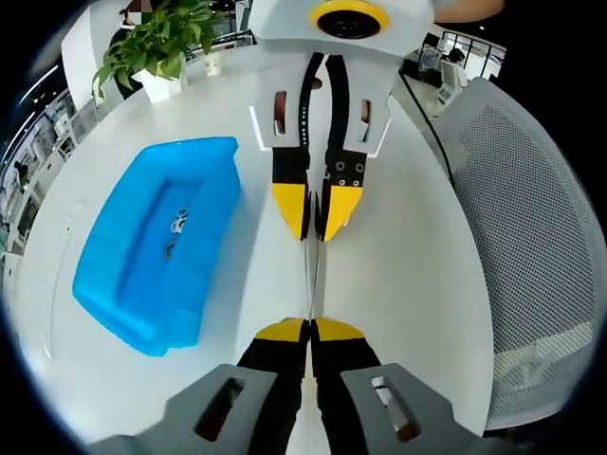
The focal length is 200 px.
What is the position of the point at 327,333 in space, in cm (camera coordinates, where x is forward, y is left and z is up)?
(8.8, -1.0, -5.1)

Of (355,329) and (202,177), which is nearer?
(355,329)

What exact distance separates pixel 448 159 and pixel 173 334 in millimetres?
374

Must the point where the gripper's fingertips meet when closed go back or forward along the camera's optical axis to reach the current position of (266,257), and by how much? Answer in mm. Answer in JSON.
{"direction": "forward", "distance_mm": 34}

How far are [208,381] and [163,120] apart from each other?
1.487 feet

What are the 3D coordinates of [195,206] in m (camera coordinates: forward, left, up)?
(0.109, 0.068, 0.013)

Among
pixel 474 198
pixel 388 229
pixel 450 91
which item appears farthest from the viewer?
pixel 450 91

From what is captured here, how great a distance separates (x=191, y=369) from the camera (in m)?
0.098

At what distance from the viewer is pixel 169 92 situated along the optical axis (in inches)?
14.79

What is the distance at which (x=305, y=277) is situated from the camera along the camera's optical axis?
5.60 inches

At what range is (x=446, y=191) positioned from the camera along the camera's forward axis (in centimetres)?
19.8

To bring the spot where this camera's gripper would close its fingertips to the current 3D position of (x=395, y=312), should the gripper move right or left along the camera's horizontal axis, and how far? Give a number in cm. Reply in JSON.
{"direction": "right", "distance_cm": 6.2}

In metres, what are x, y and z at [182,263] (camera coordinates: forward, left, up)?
(0.097, 0.071, -0.020)

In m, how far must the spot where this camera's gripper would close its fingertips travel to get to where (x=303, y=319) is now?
0.011

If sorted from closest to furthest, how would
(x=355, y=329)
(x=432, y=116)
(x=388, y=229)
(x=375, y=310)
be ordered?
(x=355, y=329)
(x=375, y=310)
(x=388, y=229)
(x=432, y=116)

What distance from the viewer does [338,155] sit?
11.1 cm

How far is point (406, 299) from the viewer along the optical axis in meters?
0.134

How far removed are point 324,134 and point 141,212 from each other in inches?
9.42

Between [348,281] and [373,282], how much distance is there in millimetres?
19

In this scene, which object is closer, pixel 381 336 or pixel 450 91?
pixel 381 336

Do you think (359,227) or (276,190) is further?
(359,227)

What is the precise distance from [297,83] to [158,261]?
17.2cm

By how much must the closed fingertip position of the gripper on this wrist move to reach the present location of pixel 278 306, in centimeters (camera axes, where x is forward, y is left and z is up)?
(1.5, 2.3, 0.4)

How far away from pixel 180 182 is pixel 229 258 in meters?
0.113

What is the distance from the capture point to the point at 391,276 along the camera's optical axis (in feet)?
0.472

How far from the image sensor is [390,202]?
18.3cm

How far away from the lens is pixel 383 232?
16.4cm
